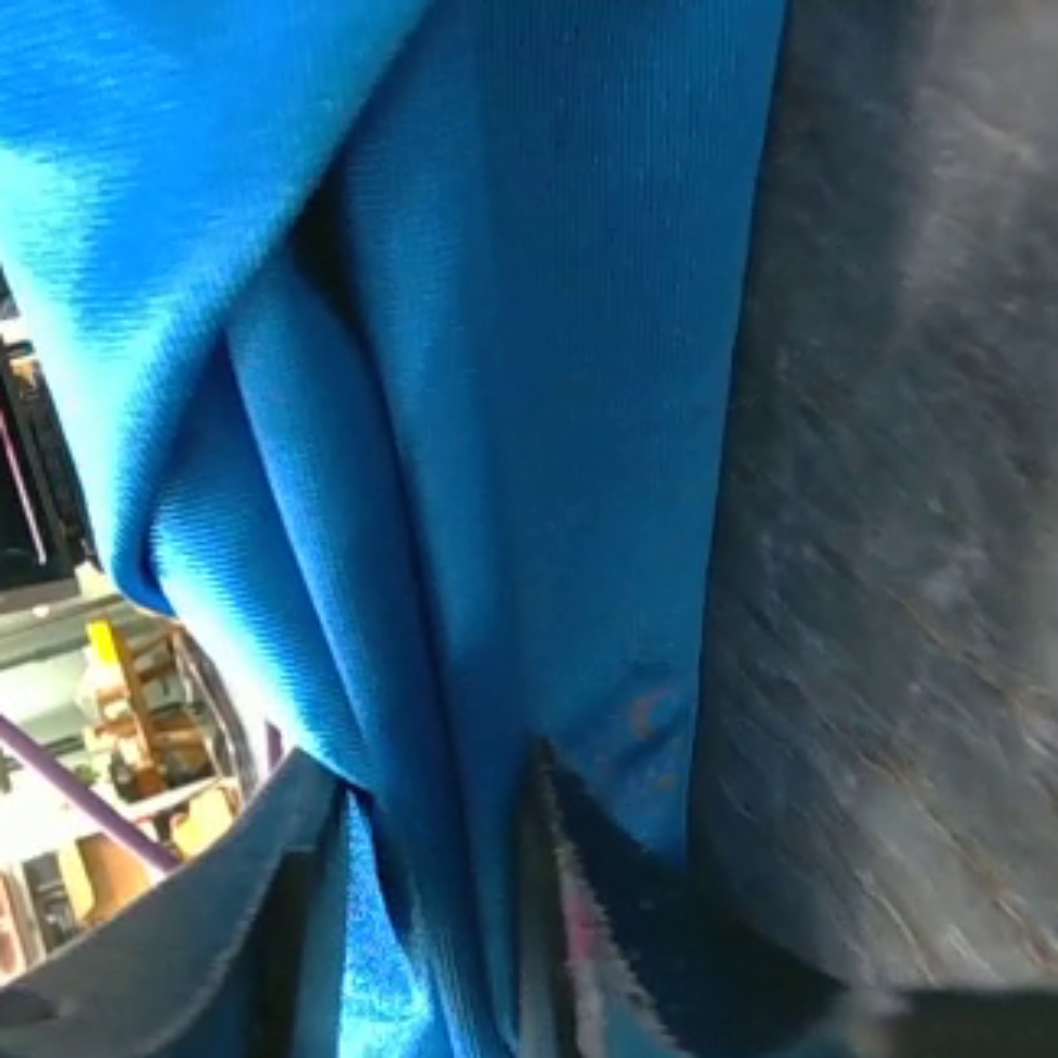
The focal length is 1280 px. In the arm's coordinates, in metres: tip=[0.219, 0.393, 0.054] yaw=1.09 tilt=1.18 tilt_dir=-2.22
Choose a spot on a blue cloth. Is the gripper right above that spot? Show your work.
Blue cloth: at (360, 106)
Going straight down, the gripper lands at: (610, 703)
Offset right in the image ≈ -0.001 m
Offset up in the image ≈ 0.077 m
Image right, in the arm's axes = (cos(yaw), sin(yaw)) = (cos(1.09), sin(1.09)) = (0.462, 0.887)
Image up, in the arm's axes = (-sin(yaw), cos(yaw)) = (-0.887, 0.462)
Move = offset right · image right + offset up · image up = -0.001 · (0.462, 0.887) + 0.077 · (-0.887, 0.462) = (-0.069, 0.035) m
New position = tip + move = (0.219, 0.393) + (-0.069, 0.035) = (0.150, 0.428) m
Length of the move = √((-0.069)² + 0.035²) = 0.077 m
Lined up (within 0.02 m)? 0.077 ≥ 0.02, so no
